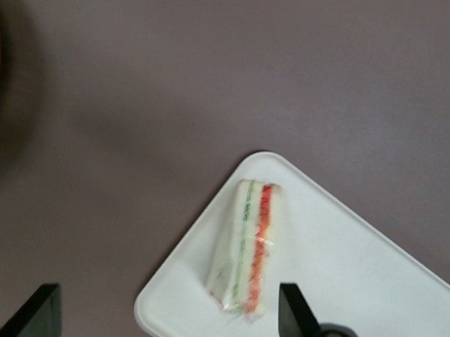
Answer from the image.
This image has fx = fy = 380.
From the viewpoint of this photo, the sandwich is 39.0 centimetres away.
The picture puts the tray at a depth of 44.7 centimetres.
The estimate for the length of the sandwich is 14.6 centimetres.
